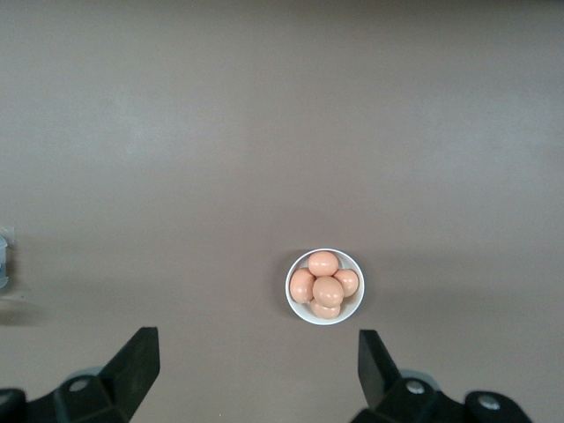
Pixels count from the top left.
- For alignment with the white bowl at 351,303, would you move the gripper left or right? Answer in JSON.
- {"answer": "right"}
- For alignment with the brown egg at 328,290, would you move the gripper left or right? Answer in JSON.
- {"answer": "right"}
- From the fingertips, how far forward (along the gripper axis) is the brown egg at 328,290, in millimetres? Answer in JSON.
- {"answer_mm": 325}
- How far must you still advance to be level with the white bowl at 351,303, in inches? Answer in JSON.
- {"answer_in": 13.9}
